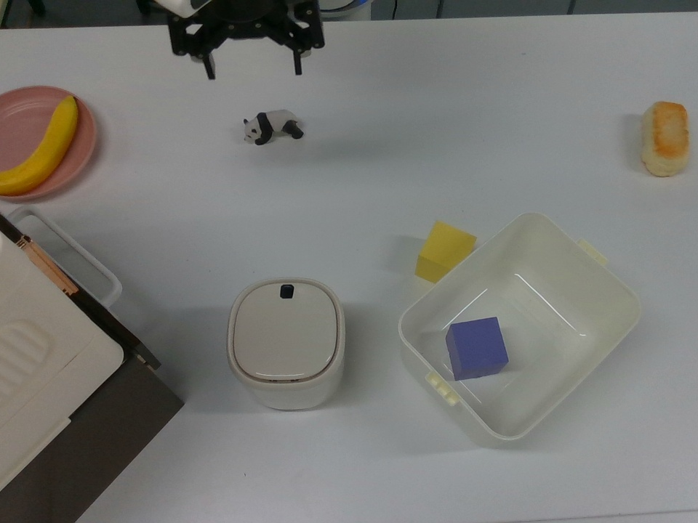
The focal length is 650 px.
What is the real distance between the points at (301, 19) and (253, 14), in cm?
6.0
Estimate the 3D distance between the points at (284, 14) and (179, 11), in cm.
13.8
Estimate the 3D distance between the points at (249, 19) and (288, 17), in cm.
8.1
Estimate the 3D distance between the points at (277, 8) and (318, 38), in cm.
5.7
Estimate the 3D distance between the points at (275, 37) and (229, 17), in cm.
6.8
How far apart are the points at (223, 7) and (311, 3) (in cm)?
8.9
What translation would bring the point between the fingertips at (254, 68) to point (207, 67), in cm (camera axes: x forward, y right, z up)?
-2.6, -4.4, -0.7
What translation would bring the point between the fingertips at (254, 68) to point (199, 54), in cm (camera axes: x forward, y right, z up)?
-5.0, -4.5, -0.1
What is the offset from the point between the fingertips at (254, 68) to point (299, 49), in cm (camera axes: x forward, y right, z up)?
-4.2, 5.4, 0.7
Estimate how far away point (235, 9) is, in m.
0.57
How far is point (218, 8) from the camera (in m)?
0.57
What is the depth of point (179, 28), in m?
0.62
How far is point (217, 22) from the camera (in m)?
0.61
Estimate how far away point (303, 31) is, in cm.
66.1
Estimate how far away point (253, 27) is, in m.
0.61
